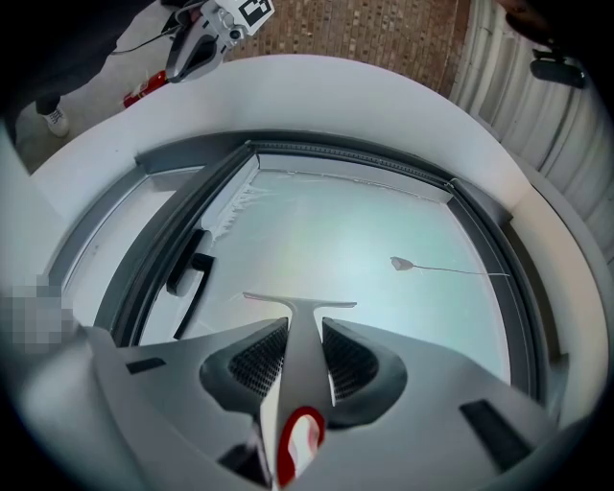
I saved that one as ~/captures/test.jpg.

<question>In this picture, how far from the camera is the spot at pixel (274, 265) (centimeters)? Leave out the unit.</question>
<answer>23</answer>
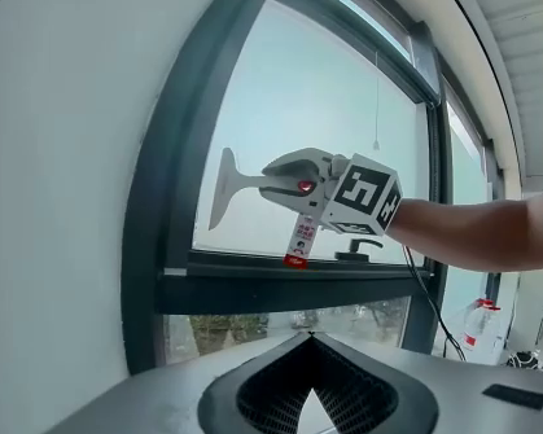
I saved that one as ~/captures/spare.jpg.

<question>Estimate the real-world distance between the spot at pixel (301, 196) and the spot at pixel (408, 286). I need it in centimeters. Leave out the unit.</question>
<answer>56</answer>
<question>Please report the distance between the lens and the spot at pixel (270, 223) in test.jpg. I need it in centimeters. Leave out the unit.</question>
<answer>29</answer>
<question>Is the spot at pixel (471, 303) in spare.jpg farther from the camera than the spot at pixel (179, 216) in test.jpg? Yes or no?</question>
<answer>Yes.</answer>
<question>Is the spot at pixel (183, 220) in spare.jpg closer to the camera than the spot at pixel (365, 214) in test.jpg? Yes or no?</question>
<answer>Yes.</answer>
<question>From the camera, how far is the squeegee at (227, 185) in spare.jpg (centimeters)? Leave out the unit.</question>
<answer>34</answer>
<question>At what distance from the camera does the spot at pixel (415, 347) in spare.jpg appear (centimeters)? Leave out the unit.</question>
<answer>58</answer>
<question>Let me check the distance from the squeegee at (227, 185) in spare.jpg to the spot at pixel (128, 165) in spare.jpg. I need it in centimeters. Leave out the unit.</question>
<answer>15</answer>
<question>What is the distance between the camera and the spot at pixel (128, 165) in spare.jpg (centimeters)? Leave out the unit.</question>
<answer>23</answer>
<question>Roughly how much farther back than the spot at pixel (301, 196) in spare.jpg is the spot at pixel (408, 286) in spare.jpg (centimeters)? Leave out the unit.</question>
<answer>25</answer>
